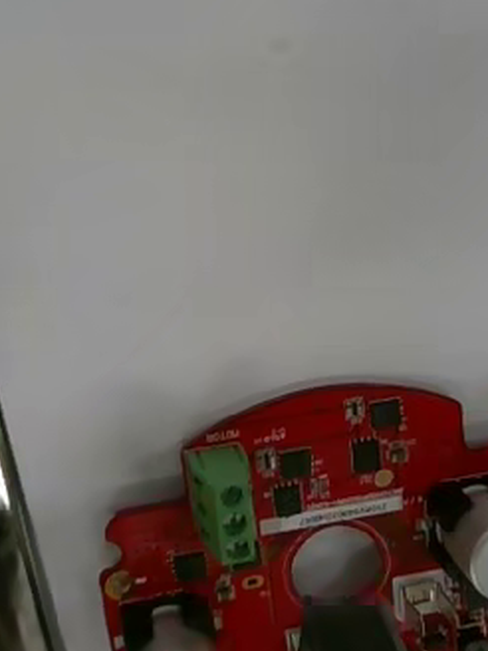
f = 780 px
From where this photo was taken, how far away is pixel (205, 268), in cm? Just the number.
14

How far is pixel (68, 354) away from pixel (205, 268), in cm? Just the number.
3

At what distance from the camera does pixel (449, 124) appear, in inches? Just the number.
5

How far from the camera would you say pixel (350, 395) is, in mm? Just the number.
150

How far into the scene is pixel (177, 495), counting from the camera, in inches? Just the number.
6

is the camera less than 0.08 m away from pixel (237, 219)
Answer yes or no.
no

